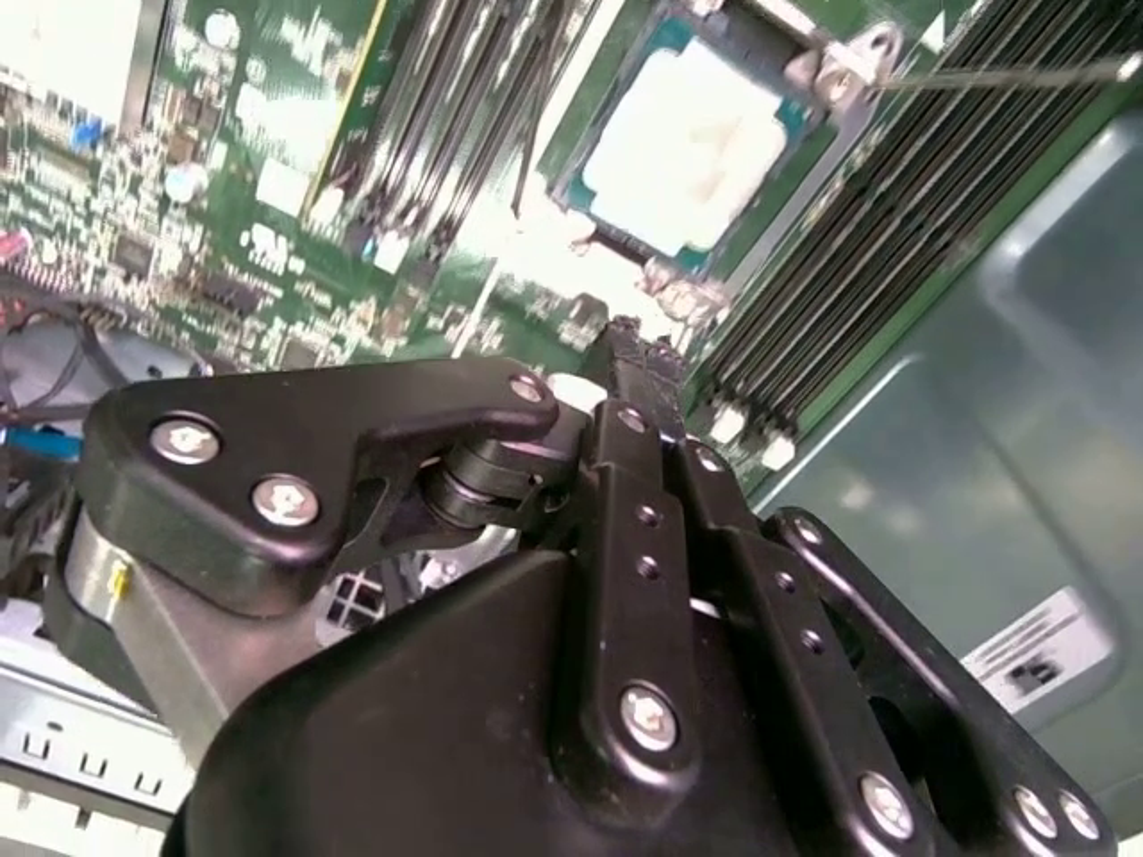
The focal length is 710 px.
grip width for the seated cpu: 4.3 centimeters
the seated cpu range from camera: 18.6 centimeters
